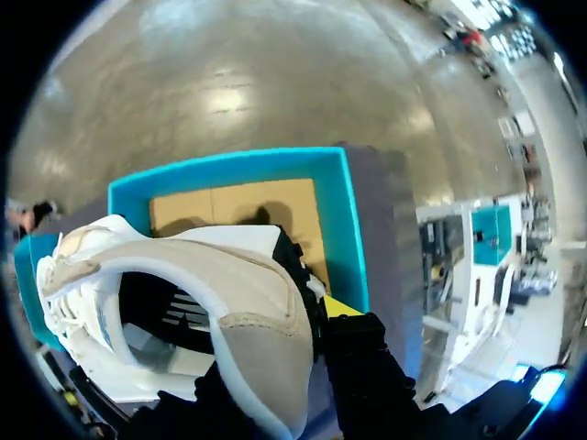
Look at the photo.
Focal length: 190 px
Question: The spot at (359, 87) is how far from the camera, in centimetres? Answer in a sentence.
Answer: The z-distance from the camera to the spot at (359, 87) is 144.0 cm.

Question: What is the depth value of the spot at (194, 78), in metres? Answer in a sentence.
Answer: The spot at (194, 78) has a depth from the camera of 1.000 m.

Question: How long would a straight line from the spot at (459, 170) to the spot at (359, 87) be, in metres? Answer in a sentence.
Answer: The distance separating the spot at (459, 170) and the spot at (359, 87) is roughly 1.694 m.

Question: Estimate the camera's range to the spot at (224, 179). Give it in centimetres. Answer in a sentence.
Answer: The depth of the spot at (224, 179) is 29.9 cm.

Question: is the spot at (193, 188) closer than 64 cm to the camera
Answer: yes

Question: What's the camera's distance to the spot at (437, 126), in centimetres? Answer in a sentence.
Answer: From the viewpoint of this photo, the spot at (437, 126) is 178.6 cm away.

